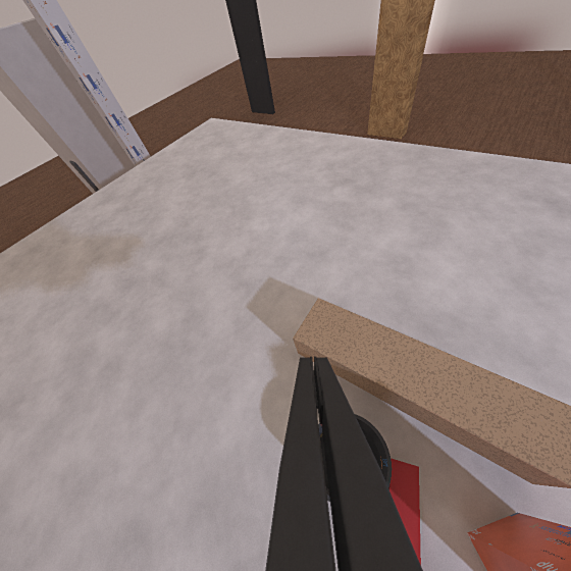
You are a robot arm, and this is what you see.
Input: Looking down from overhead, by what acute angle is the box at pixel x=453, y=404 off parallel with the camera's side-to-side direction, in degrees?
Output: roughly 33 degrees
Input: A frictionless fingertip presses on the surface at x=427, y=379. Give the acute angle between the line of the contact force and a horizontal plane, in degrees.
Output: roughly 90 degrees
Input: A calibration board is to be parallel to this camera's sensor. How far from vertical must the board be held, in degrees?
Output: roughly 53 degrees
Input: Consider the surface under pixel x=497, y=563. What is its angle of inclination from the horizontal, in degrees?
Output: roughly 90 degrees
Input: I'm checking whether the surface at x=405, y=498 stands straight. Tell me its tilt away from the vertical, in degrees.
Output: roughly 90 degrees
